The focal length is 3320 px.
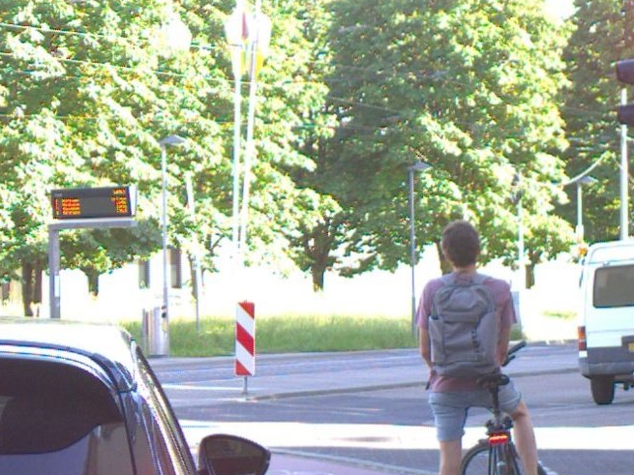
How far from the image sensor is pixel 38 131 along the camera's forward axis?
249 ft

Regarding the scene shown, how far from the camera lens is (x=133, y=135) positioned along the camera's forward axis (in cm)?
7943

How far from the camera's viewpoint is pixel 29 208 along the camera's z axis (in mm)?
76074

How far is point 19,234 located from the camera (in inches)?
2955

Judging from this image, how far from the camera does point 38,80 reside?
78054mm

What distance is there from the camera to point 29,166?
76580 mm

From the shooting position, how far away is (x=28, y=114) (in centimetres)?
7812
